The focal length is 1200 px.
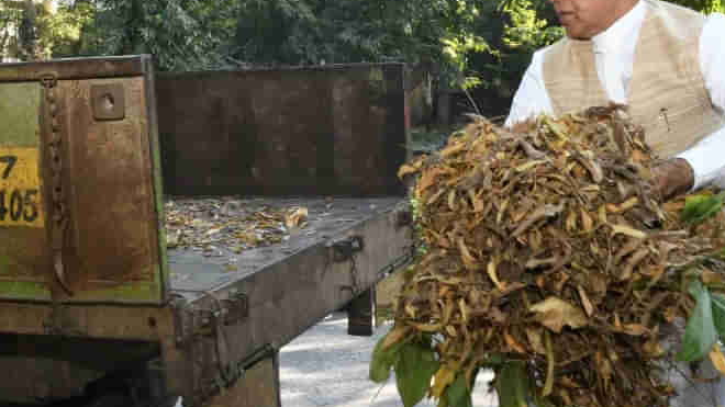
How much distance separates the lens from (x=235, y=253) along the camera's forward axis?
3979mm

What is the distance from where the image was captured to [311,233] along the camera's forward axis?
4.33 m

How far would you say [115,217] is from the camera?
316 centimetres

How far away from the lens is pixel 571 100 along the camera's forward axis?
11.2ft

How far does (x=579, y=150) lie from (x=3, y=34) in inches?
582

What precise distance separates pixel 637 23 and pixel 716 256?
2.60 ft

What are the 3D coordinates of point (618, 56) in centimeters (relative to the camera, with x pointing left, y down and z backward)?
(-70, -40, -330)

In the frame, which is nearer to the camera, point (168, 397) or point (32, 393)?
point (32, 393)

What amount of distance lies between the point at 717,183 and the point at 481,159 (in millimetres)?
657

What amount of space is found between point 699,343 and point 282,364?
16.0 feet

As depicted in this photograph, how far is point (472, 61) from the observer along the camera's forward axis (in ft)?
77.2

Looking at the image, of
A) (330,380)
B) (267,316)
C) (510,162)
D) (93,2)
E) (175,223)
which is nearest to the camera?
(510,162)

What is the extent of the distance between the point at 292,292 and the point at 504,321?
3.91ft

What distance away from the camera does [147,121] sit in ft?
10.2

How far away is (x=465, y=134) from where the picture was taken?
3.00 m

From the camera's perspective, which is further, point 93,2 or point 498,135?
point 93,2

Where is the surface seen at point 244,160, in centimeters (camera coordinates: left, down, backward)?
(53, -19, -549)

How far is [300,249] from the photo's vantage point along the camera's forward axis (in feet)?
12.9

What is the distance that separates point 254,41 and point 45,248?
40.1ft

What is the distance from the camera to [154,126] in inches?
123

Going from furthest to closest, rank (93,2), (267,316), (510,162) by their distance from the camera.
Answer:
(93,2) → (267,316) → (510,162)

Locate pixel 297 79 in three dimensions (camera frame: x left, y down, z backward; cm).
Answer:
(28, -53, -519)
